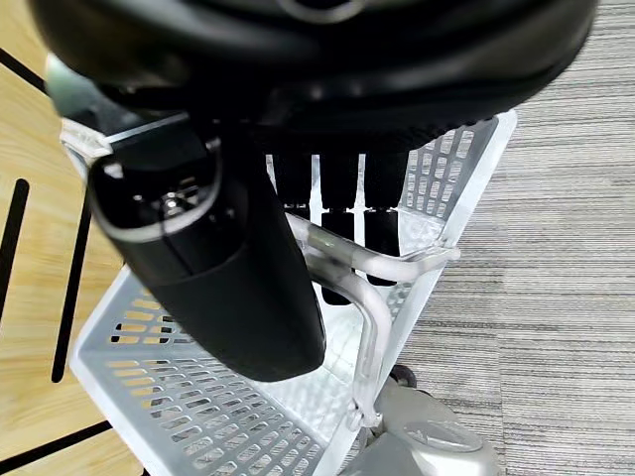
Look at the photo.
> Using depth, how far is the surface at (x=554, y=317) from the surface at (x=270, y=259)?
26.6 in
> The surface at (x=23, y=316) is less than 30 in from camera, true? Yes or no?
Yes
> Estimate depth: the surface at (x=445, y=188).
11.8 in
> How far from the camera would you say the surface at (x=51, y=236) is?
15.1 in
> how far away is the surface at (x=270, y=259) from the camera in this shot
2.4 in
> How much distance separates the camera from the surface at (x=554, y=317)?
21.7 in
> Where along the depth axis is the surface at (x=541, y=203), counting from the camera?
23.6 in
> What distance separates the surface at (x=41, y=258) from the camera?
14.6 in
